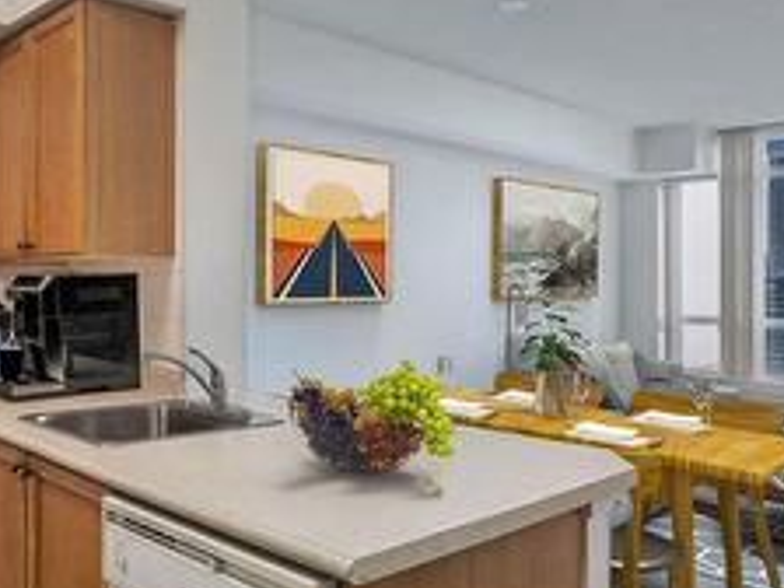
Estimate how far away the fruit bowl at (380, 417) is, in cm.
144.5
